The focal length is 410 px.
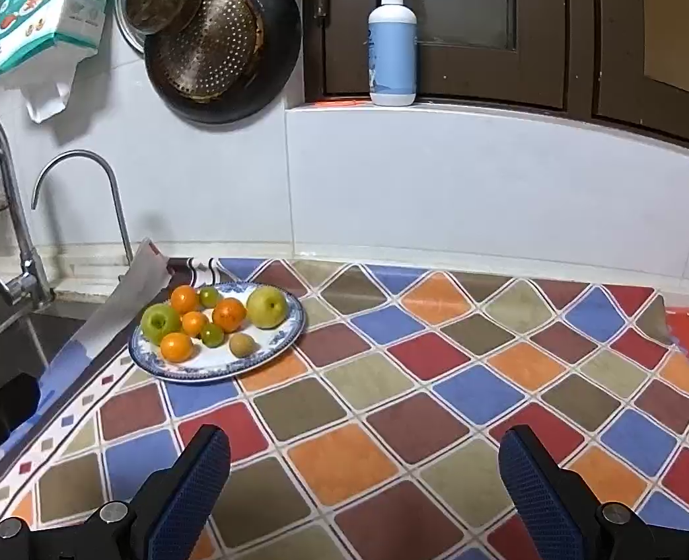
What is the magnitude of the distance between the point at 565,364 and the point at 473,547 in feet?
0.84

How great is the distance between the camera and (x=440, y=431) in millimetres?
329

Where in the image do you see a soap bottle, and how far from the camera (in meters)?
[392, 52], 0.442 meters

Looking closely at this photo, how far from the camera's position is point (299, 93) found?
0.53 metres

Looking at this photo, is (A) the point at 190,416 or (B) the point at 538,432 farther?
(A) the point at 190,416

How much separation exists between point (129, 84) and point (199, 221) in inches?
9.90

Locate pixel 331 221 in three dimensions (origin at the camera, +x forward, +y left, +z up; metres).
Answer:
(0.552, 0.018, 0.080)

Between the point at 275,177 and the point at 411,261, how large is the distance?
0.22 m

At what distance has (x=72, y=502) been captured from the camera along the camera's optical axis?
0.25m

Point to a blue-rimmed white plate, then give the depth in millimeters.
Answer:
(267, 356), 415 millimeters

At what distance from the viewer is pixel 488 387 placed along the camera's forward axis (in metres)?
0.38

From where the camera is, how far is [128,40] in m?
0.47

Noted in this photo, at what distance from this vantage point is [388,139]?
0.49m

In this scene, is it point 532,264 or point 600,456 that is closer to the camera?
point 600,456

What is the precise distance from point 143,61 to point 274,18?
229mm

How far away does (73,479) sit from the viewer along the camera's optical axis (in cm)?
27.1

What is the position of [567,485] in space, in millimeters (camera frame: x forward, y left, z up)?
(73, -50, -45)

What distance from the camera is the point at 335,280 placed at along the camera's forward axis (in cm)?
54.8

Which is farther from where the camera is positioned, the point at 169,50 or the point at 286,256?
the point at 286,256
